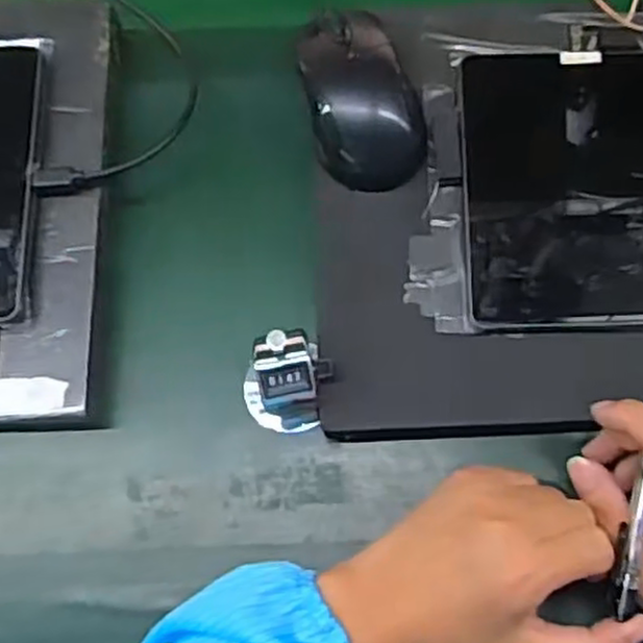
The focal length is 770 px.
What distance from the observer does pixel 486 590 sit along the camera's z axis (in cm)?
33.6

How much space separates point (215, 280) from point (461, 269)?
15.3cm

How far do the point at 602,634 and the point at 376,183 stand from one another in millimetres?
272

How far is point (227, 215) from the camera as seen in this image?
1.659ft

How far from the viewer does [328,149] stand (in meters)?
0.456

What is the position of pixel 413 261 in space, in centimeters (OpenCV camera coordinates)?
(5.3, -3.4, 43.9)

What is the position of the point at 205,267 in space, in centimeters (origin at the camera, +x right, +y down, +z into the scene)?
(-7.0, -3.2, 48.8)

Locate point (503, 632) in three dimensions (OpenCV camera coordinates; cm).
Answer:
(8.4, 14.3, 33.6)

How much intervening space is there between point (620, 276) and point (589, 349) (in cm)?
55.2

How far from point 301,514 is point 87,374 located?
0.459 ft

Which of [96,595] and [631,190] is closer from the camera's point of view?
[96,595]

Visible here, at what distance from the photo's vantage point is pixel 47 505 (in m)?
0.437

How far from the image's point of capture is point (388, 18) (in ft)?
1.605

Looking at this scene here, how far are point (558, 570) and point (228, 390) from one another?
0.703 feet

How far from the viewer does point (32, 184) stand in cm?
45.6

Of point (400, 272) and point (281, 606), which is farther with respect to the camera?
point (400, 272)

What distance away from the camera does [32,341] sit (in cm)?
44.2

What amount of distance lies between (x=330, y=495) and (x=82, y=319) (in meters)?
0.169

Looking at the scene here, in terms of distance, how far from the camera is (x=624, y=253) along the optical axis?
34.96 inches

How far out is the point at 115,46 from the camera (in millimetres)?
521

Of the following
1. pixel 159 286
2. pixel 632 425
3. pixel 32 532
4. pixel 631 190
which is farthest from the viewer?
pixel 631 190

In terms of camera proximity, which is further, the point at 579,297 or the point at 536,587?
the point at 579,297

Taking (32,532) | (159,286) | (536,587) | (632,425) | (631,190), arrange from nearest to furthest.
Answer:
(536,587) < (632,425) < (32,532) < (159,286) < (631,190)
